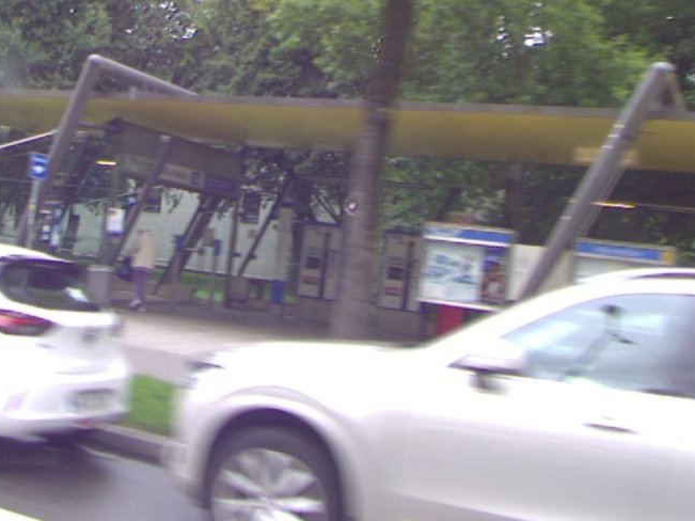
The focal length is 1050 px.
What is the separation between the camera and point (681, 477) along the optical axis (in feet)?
15.2

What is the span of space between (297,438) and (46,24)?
3576cm

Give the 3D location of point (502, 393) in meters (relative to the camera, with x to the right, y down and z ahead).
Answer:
(0.67, 0.57, 4.93)

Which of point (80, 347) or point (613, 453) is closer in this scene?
point (613, 453)

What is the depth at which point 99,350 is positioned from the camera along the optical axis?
7.17m

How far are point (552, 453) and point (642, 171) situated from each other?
1863 cm

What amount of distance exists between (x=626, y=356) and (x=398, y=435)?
3.48 feet

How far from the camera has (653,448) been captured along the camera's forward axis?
465 cm

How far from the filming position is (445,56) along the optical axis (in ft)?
73.5

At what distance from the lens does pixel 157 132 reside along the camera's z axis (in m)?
19.9

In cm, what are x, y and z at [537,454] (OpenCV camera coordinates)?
(80, 81, 479)

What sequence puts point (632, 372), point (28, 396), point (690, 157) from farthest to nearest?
1. point (690, 157)
2. point (28, 396)
3. point (632, 372)

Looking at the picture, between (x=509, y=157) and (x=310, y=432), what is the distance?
1535cm

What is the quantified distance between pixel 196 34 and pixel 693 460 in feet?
129

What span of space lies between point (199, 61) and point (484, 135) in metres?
26.4

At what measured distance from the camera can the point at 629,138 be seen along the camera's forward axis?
15.0 meters

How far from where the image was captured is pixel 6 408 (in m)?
6.30

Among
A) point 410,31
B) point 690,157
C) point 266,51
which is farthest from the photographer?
point 266,51

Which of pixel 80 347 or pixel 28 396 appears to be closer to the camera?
pixel 28 396

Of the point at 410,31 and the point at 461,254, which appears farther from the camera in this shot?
the point at 461,254

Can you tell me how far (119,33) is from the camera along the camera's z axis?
40.0 meters

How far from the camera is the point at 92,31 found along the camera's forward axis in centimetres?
3971

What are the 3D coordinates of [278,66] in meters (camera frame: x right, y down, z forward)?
(-2.38, -6.16, 34.91)
